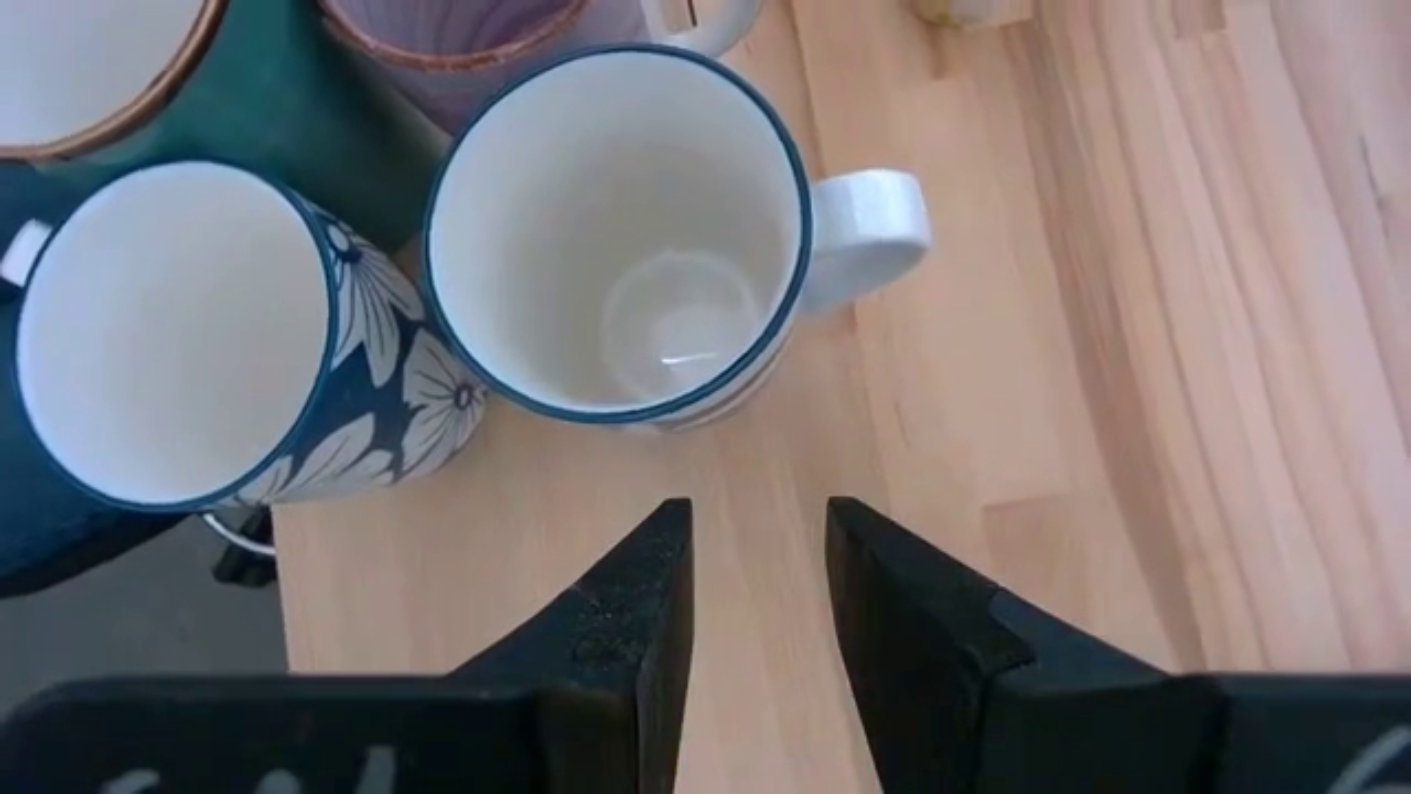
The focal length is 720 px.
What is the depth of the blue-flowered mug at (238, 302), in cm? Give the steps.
Actual size ≈ 8.2 cm
Edges: (221, 163), (263, 504)
Apparent size = √((263 − 221)² + (504 − 163)²) = 344 px
Distance = focal length × actual size / apparent size = 720 × 8.2 / 344 = 17.2 cm
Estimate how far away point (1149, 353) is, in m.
0.38
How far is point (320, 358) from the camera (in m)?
0.16
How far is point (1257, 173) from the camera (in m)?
0.39
